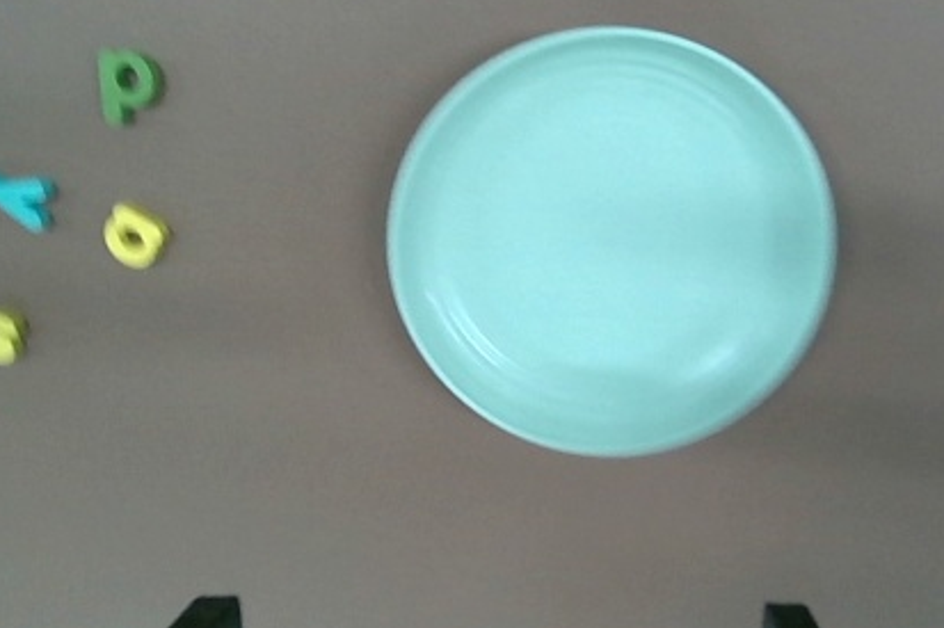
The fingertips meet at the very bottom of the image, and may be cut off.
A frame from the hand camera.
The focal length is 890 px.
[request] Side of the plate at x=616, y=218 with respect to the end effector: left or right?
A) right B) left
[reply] A
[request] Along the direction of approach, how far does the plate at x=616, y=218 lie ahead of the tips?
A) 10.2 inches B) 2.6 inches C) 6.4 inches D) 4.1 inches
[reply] A
